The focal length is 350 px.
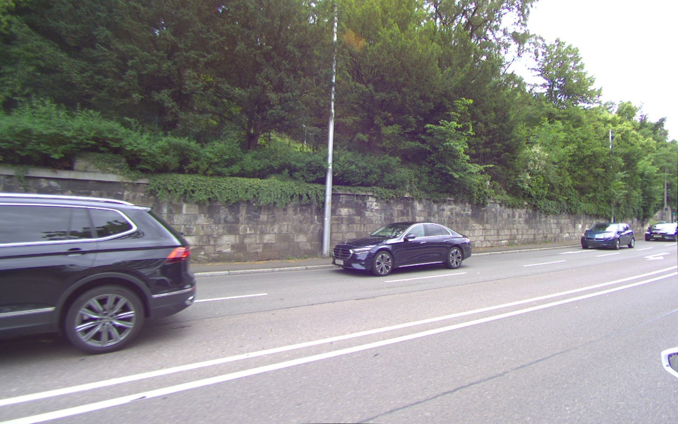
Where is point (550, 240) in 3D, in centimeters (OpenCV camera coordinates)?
(1298, 157, 2162)

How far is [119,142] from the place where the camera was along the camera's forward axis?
934 centimetres

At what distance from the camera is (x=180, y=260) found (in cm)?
449

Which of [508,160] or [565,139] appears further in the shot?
[565,139]

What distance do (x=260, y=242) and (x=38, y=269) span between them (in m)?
8.08

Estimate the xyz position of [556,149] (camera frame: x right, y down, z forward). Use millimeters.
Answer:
(13493, -3909, 21826)

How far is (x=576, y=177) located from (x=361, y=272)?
22548 mm

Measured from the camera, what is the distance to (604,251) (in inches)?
639

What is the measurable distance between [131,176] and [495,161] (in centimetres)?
1849

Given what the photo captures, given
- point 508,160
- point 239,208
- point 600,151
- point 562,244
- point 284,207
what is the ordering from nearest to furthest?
1. point 239,208
2. point 284,207
3. point 508,160
4. point 562,244
5. point 600,151

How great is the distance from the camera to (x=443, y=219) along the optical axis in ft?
54.8

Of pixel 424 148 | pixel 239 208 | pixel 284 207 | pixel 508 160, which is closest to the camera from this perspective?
pixel 239 208

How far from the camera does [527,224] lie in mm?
21322

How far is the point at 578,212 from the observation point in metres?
26.5

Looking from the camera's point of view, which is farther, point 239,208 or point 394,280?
point 239,208

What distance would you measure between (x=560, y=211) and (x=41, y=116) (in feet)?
91.6

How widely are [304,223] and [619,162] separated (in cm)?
3105

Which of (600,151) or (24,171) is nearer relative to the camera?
(24,171)

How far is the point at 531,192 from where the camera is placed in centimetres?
2101

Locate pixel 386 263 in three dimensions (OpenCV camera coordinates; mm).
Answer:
(1262, 1315, 9751)

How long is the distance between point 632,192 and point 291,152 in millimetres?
33882

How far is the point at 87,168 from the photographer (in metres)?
9.22

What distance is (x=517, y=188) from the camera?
787 inches
